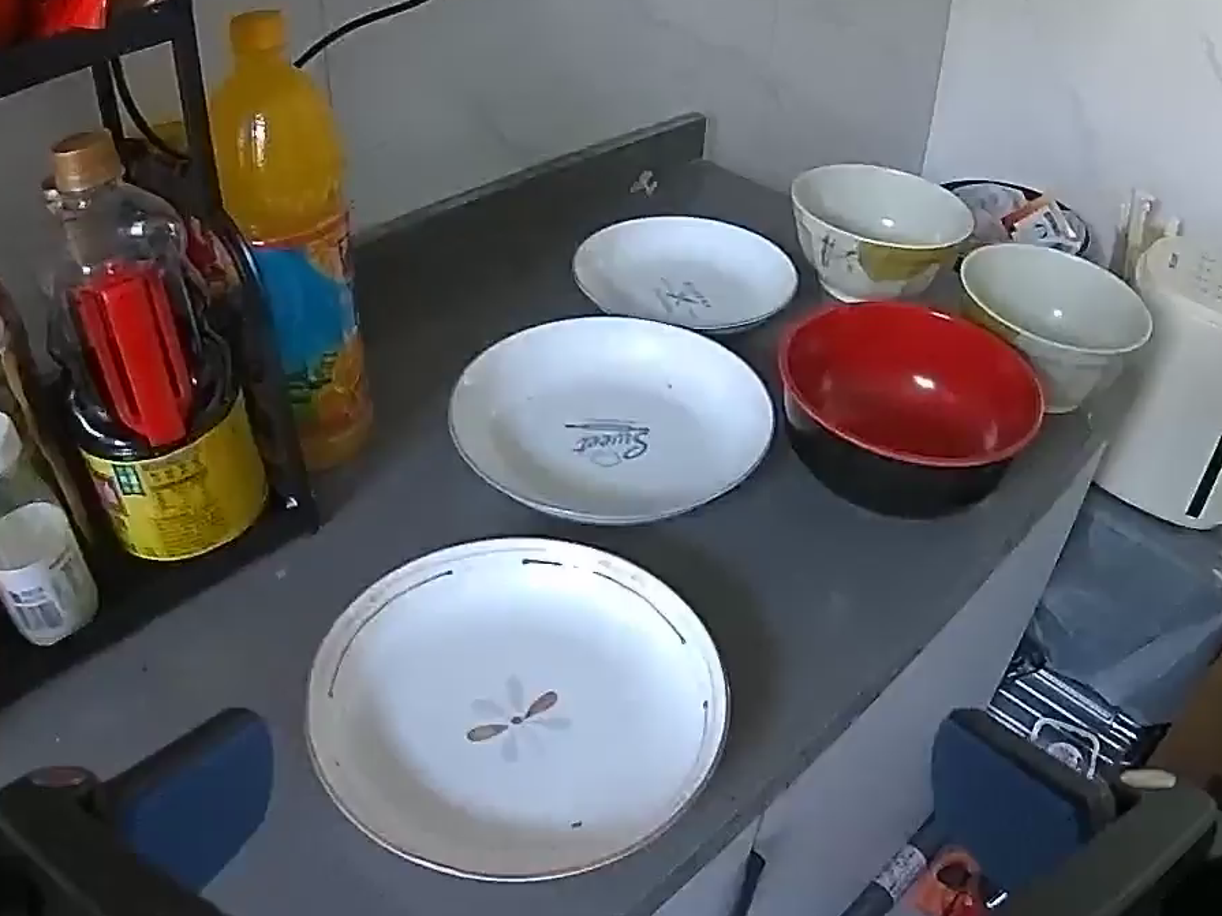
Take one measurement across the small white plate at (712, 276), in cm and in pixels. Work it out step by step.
Actual size ≈ 17.4 cm
Edge pixels: (577, 249), (793, 292)
Size in the image = √((793 − 577)² + (292 − 249)²) = 220 px
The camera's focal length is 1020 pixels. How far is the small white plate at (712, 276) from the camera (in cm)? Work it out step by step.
Depth = focal length × actual size / size in the image = 1020 × 17.4 / 220 = 80.7 cm
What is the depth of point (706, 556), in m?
0.596
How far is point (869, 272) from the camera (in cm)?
76.1
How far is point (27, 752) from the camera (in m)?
0.467
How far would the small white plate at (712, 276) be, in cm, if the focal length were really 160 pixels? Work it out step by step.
Depth = focal length × actual size / size in the image = 160 × 17.4 / 220 = 12.7 cm
